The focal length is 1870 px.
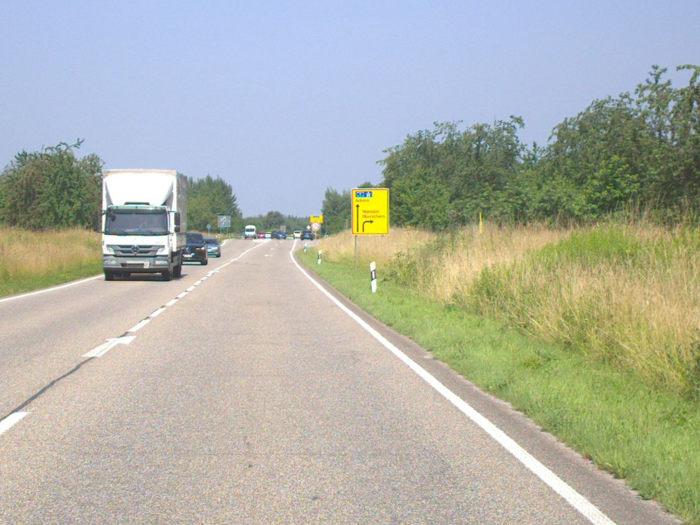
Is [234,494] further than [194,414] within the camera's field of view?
No

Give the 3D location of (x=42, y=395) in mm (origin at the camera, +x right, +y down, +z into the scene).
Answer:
(-2877, 1238, 17391)

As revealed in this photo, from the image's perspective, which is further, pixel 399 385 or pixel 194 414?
pixel 399 385

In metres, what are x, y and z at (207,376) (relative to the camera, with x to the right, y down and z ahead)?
(-1.51, 1.21, 19.84)

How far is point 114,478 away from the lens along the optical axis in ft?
38.5

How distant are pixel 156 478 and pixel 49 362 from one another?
32.8 ft

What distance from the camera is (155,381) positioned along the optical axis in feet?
62.6

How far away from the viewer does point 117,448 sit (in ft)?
43.4

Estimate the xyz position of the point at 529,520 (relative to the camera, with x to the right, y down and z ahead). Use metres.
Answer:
(0.98, 1.41, 10.26)

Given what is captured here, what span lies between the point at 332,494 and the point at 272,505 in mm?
588

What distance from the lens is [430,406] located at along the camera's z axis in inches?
659

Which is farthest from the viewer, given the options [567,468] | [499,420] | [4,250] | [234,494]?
[4,250]

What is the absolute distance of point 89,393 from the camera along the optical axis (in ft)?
57.2

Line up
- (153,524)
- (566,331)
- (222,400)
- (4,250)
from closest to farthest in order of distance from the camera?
1. (153,524)
2. (222,400)
3. (566,331)
4. (4,250)

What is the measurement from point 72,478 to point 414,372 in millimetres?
9376

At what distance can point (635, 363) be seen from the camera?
21905 mm

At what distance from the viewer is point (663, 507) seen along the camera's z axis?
1087 cm

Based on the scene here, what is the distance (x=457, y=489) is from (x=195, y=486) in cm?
161

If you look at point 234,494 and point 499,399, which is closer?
point 234,494

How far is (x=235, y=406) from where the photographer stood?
648 inches

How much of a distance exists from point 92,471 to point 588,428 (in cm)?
413

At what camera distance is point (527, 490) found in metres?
11.4

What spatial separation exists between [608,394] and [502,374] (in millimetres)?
2102
